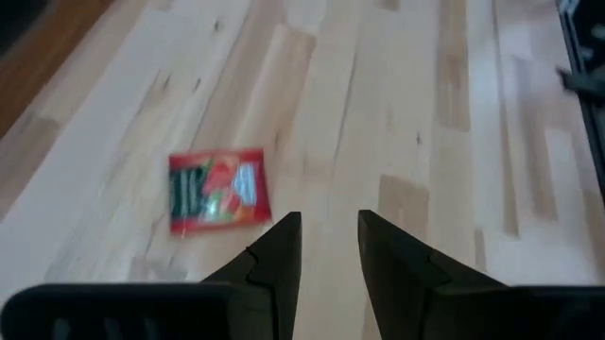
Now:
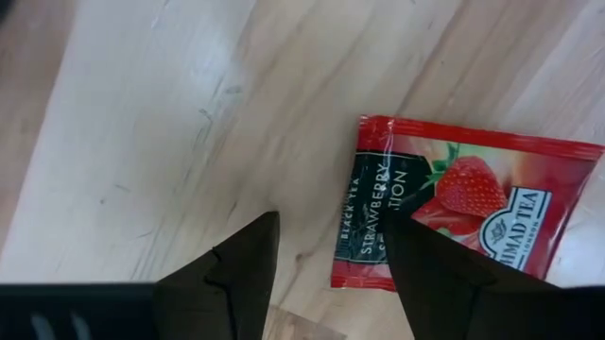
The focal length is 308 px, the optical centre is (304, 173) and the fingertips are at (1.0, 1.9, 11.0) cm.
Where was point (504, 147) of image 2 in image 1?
[230, 153]
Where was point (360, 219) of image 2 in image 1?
[180, 196]
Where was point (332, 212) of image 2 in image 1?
[168, 198]
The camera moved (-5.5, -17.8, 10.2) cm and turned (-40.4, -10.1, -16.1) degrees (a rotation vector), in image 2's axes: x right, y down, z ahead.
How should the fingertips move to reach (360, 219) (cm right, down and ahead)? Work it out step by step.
Same point in image 1: (180, 196)
Lens distortion: small
Without the rotation = (180, 196) rotated by (40.4, 10.1, 16.1) degrees = (251, -83)
Parallax in y = -83 - 219 = -302 px
Pixels from centre = -83 - 173 = -256 px
Depth = (focal length × move down - pixels from centre × move ahead) / parallax = (308 × (-17.8) - (-256) × 10.2) / (-302) = (-5482.4 - (-2611.2)) / (-302) = -2871.2 / (-302) = 9.5 cm
Right of the camera = (x - centre x) × depth / focal length = (360 - 304) × 9.5 / 308 = 1.7 cm
Down from the camera = (y - centre y) × depth / focal length = (219 - 173) × 9.5 / 308 = 1.4 cm
From the fingertips = (right, down, depth) - fingertips = (1.7, 1.4, 9.5) - (1.0, 1.9, 11.0) = (0.7, -0.5, -1.5) cm
Between the fingers? yes
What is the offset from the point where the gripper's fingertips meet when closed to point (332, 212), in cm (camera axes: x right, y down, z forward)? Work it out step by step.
Same point in image 1: (168, 198)
Lens distortion: small
Without the rotation = (168, 198) rotated by (40.4, 10.1, 16.1) degrees = (237, -83)
Parallax in y = -83 - 212 = -295 px
Pixels from centre = -83 - 173 = -256 px
Depth = (focal length × move down - pixels from centre × move ahead) / parallax = (308 × (-17.8) - (-256) × 10.2) / (-295) = (-5482.4 - (-2611.2)) / (-295) = -2871.2 / (-295) = 9.7 cm
Right of the camera = (x - centre x) × depth / focal length = (332 - 304) × 9.7 / 308 = 0.9 cm
Down from the camera = (y - centre y) × depth / focal length = (212 - 173) × 9.7 / 308 = 1.2 cm
From the fingertips = (right, down, depth) - fingertips = (0.9, 1.2, 9.7) - (1.0, 1.9, 11.0) = (-0.1, -0.7, -1.3) cm
Between the fingers? maybe
